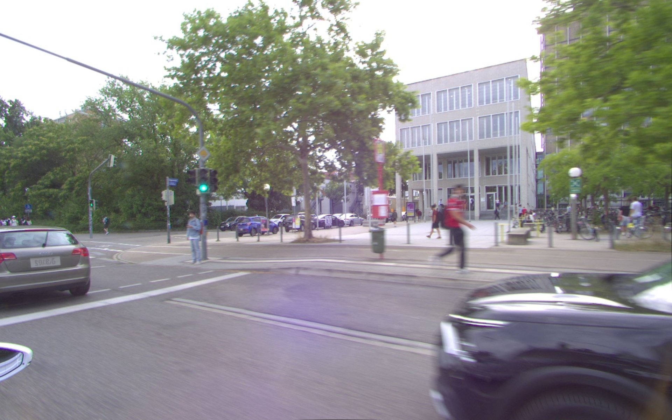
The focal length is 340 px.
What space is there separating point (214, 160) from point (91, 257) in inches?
500

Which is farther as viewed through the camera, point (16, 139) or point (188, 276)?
point (16, 139)

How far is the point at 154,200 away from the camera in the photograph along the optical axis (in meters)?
37.5

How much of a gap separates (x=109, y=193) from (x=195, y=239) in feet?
117

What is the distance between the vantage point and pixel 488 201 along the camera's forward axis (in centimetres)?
5432

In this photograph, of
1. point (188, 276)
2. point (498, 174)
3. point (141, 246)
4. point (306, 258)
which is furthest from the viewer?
point (498, 174)

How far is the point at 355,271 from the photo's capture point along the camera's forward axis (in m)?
8.09

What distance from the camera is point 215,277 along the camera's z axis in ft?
29.8

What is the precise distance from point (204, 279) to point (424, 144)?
3893cm

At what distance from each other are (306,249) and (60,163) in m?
44.4

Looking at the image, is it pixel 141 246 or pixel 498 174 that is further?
pixel 498 174

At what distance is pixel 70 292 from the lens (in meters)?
7.34

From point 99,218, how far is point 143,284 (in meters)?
32.9

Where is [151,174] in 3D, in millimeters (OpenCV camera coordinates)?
(-19422, -4272, 36123)

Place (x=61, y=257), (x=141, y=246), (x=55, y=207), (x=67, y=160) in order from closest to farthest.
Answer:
1. (x=61, y=257)
2. (x=141, y=246)
3. (x=55, y=207)
4. (x=67, y=160)

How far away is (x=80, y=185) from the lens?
36.8 metres

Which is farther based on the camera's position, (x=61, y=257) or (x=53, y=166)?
(x=53, y=166)

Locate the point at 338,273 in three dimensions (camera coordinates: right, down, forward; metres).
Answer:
(0.05, 1.33, 8.29)

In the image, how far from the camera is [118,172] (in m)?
38.7

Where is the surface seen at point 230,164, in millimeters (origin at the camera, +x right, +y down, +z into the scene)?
(-5250, -2483, 17046)

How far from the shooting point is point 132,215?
36182 mm

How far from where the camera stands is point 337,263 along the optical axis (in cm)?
916

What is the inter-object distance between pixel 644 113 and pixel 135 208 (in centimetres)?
3947
